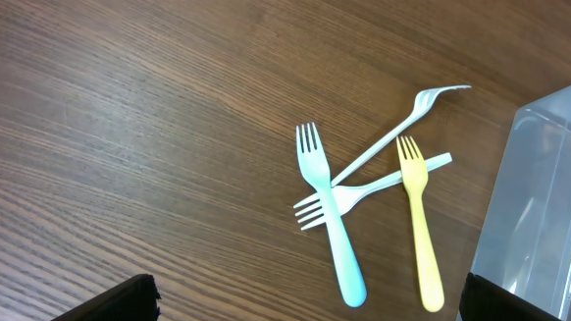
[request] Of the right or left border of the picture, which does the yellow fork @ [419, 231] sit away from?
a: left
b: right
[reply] a
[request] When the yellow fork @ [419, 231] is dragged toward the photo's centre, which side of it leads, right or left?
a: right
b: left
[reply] b
